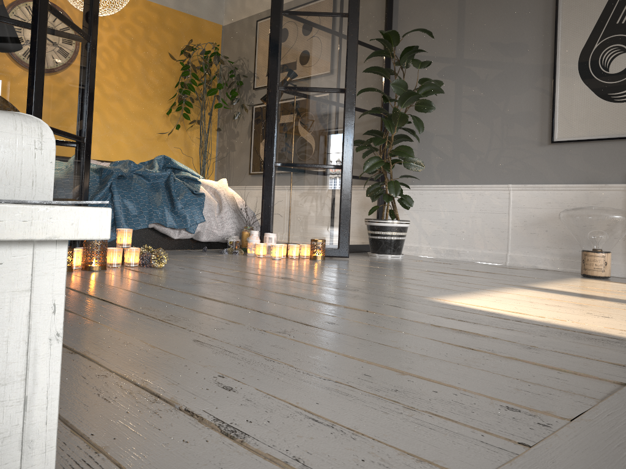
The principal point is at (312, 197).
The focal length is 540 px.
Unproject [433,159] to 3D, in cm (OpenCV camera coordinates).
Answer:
(100, -32, 452)

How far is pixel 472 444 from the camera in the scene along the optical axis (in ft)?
2.57

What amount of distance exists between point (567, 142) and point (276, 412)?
11.4ft

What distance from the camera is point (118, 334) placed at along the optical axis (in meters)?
1.34

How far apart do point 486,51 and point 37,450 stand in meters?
4.34

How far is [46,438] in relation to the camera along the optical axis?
409mm

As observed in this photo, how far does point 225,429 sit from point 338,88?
3319 mm

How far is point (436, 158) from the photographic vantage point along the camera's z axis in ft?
14.8

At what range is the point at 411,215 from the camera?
4.65 metres

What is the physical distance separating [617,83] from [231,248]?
2.82 metres

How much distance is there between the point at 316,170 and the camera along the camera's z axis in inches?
153

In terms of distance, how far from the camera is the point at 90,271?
8.36 ft

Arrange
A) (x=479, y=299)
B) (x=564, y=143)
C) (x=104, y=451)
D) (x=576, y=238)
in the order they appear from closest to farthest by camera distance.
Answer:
(x=104, y=451) < (x=479, y=299) < (x=576, y=238) < (x=564, y=143)

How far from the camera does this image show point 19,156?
0.40 meters

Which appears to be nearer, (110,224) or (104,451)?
(110,224)

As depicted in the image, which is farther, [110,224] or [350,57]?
[350,57]

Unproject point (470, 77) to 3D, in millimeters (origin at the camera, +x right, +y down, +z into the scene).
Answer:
(1256, -956, 4314)

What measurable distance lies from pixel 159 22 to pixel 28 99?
418cm

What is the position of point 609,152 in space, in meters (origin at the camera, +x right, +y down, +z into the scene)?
(1.95, -0.29, 3.56)

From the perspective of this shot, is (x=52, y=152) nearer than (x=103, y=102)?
Yes

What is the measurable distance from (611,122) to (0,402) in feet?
12.7

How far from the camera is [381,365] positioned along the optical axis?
1.17 metres

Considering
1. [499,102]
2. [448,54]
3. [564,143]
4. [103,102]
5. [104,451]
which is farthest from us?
[103,102]
